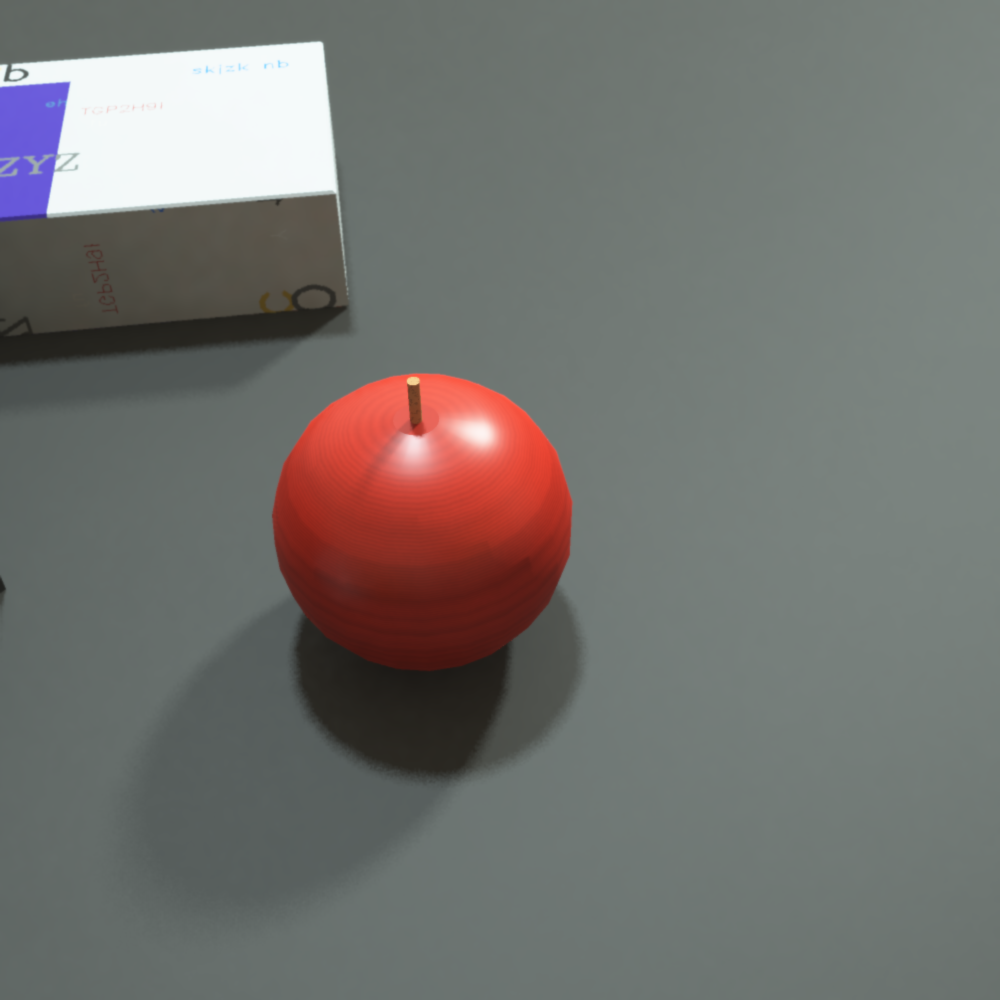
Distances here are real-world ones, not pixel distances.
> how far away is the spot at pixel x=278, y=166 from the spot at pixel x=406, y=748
0.175 meters
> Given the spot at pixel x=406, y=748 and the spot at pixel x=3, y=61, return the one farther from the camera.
The spot at pixel x=3, y=61
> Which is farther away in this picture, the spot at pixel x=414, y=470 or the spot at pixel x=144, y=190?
The spot at pixel x=144, y=190
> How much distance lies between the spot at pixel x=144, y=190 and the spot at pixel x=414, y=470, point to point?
0.152 meters
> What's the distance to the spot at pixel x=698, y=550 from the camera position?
0.317 meters
